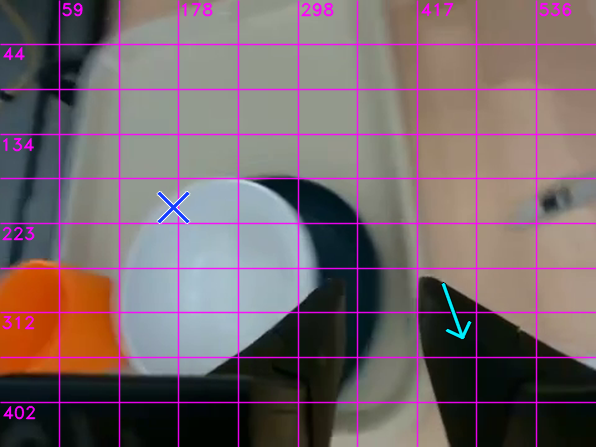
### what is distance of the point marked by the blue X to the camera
12.2in

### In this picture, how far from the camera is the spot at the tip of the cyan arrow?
2.8in

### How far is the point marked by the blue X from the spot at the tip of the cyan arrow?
10.7in

